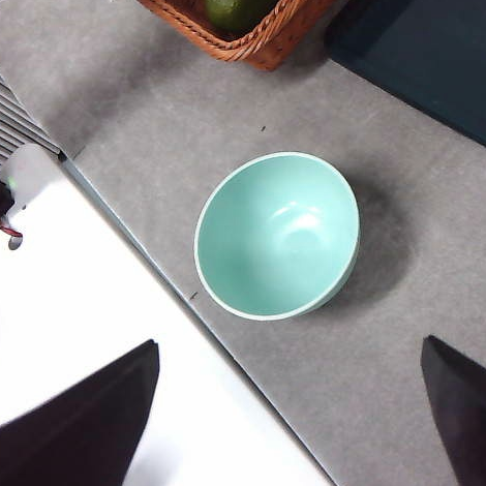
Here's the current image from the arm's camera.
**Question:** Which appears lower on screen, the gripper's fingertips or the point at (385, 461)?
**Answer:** the point at (385, 461)

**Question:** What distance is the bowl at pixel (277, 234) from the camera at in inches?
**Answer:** around 14.6 in

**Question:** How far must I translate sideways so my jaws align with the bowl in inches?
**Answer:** left by 0.4 in

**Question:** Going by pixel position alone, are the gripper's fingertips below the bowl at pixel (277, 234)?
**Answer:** yes

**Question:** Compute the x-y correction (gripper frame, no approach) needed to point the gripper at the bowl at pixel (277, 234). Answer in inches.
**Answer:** left by 0.4 in; down by 2.2 in

